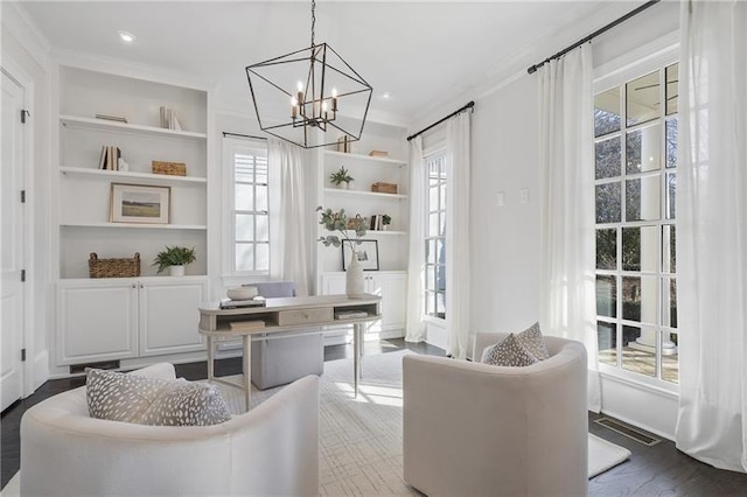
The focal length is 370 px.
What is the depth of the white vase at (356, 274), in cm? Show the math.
Edge pixels: (354, 251), (354, 297)
Actual size ≈ 37.9 cm
Apparent size = 297 - 251 = 46 px
Depth = focal length * actual size / apparent size = 370 * 37.9 / 46 = 304.8 cm
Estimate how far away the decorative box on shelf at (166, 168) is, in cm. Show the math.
Edge pixels: (151, 167), (186, 169)
Actual size ≈ 37.6 cm
Apparent size = sqrt((186 - 151)^2 + (169 - 167)^2) = 35 px
Depth = focal length * actual size / apparent size = 370 * 37.6 / 35 = 397.5 cm
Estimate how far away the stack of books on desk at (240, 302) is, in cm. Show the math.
Edge pixels: (219, 304), (266, 300)
Actual size ≈ 31.7 cm
Apparent size = sqrt((266 - 219)^2 + (304 - 300)^2) = 47 px
Depth = focal length * actual size / apparent size = 370 * 31.7 / 47 = 249.6 cm
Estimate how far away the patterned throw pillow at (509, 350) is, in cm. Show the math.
Edge pixels: (481, 360), (537, 360)
Actual size ≈ 24.1 cm
Apparent size = 537 - 481 = 56 px
Depth = focal length * actual size / apparent size = 370 * 24.1 / 56 = 159.2 cm
